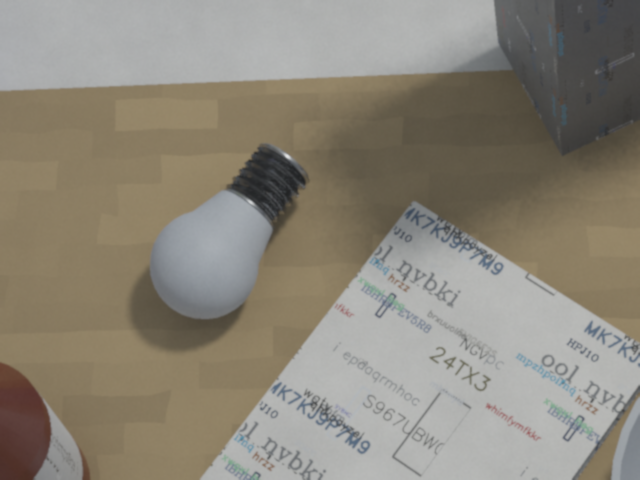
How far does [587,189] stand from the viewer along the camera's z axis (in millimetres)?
893

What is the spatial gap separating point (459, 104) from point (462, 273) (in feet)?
0.261

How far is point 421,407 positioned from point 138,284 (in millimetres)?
130

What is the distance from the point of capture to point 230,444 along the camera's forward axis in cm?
85.9

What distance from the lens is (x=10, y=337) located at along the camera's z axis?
0.899m

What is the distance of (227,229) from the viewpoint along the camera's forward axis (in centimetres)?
86.4

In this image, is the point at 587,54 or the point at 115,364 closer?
the point at 587,54

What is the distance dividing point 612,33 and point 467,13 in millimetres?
122

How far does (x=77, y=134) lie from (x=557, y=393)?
0.232m

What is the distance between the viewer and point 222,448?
87.0 cm

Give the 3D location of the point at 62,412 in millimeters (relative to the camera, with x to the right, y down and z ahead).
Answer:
(-103, 69, 884)

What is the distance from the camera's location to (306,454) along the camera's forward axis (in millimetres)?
854

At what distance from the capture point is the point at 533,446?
2.769 feet

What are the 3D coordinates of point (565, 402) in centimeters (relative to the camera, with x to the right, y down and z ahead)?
(9.4, 6.2, 84.9)

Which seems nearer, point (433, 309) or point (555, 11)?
point (555, 11)

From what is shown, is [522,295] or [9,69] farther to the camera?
[9,69]

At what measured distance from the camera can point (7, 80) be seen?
37.24 inches
